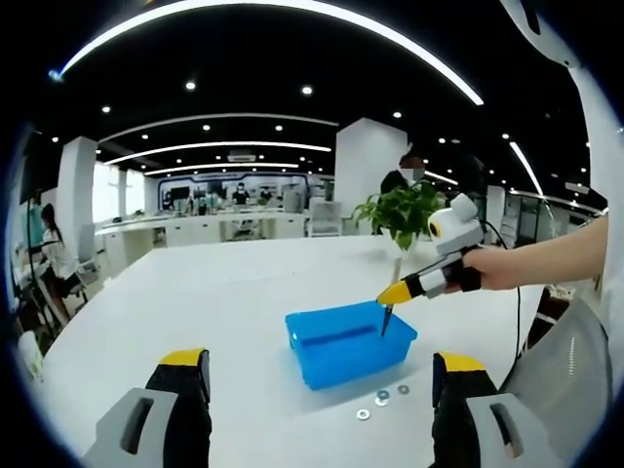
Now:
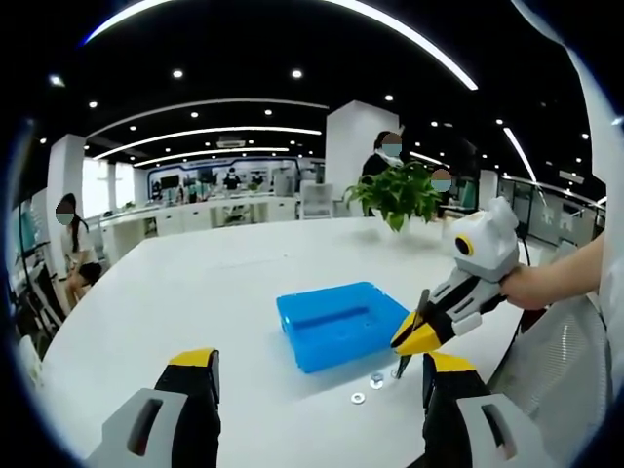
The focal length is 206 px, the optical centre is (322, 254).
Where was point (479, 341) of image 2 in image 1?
[484, 359]
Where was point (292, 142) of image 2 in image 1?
[302, 159]
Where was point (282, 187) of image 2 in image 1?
[291, 203]
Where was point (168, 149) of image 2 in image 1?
[179, 160]
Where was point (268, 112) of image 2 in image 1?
[279, 128]
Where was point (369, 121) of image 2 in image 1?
[378, 138]
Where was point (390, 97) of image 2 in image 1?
[398, 115]
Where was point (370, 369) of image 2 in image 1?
[376, 386]
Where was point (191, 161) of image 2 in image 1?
[202, 173]
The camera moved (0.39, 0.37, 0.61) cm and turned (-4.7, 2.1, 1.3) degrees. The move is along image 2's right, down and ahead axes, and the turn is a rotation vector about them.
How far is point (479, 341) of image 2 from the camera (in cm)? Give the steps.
Match in image 1: (484, 359)
Lens distortion: too large to triangulate
Depth by eye ≈ 25.2 cm
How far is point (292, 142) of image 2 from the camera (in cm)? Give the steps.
Match in image 1: (302, 159)
Lens distortion: too large to triangulate
Depth by eye ≈ 460.2 cm
